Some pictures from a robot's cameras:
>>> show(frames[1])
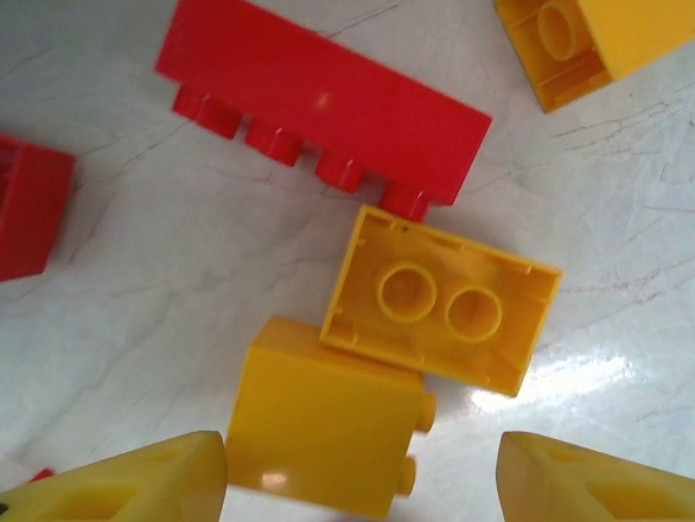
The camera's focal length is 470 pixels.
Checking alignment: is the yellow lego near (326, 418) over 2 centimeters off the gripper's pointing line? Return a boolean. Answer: false
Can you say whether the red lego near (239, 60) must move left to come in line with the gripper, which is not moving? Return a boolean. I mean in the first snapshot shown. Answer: false
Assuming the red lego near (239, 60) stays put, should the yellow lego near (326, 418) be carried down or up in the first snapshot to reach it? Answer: up
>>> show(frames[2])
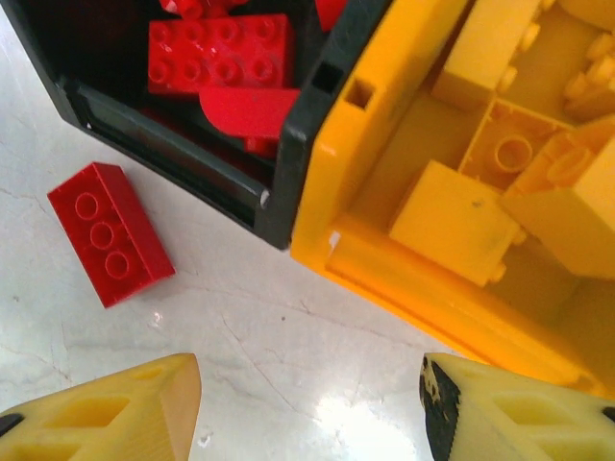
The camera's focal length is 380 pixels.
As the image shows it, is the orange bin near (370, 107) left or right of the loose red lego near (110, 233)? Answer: right
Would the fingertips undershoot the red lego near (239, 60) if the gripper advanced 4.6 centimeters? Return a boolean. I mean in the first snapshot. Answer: false
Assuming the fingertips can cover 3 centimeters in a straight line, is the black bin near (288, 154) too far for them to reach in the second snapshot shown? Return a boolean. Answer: true
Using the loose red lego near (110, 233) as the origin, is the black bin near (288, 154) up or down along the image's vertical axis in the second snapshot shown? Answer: up
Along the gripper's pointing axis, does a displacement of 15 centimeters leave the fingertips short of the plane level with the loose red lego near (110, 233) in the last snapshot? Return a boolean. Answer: false
